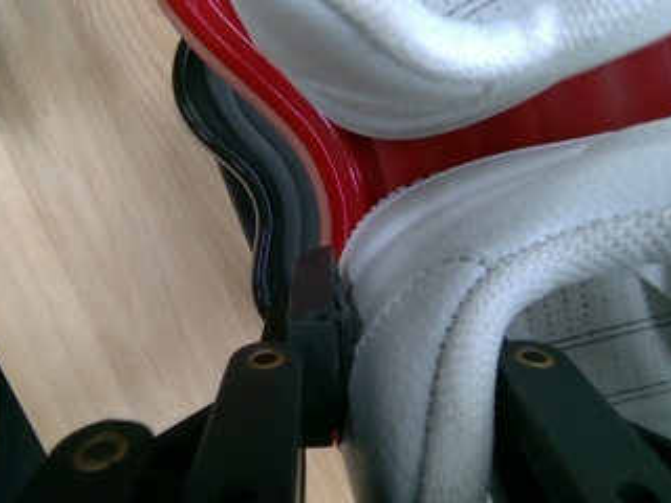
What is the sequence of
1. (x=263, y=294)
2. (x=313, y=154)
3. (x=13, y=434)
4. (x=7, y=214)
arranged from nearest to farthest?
(x=313, y=154) < (x=263, y=294) < (x=7, y=214) < (x=13, y=434)

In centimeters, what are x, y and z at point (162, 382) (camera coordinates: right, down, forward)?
(-17.0, 12.9, 44.7)

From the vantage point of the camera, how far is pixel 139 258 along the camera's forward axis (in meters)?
0.430

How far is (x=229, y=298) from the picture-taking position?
0.456 metres

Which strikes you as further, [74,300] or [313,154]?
[74,300]

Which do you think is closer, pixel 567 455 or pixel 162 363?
pixel 567 455

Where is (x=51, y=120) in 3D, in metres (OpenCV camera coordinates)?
(-0.254, -0.117, 0.403)

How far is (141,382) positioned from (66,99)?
272 mm

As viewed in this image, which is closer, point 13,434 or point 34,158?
point 34,158

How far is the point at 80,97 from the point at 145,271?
168mm

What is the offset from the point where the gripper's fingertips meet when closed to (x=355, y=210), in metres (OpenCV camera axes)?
(-0.002, -0.020, 0.038)

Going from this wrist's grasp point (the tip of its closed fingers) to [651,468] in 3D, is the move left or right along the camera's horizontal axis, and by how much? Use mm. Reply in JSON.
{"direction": "right", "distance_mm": 27}

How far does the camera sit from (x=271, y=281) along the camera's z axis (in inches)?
14.25

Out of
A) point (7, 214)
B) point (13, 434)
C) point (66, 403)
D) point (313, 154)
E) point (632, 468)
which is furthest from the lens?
point (13, 434)

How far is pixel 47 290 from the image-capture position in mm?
412

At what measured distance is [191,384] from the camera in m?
0.454

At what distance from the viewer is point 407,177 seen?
14.7cm

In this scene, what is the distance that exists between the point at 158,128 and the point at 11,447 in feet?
1.211

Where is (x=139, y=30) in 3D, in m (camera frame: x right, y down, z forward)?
(-0.181, -0.204, 0.416)

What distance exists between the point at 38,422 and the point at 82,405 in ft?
0.132

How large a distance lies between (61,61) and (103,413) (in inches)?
12.93

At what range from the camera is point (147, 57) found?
41.9 cm

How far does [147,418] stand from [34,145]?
27.5 centimetres

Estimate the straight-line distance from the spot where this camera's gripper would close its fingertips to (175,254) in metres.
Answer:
0.365

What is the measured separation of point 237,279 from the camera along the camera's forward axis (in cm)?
45.6

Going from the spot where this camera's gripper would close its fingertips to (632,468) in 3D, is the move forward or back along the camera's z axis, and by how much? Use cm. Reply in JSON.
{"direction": "back", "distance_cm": 6.1}

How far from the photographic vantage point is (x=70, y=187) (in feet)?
1.346
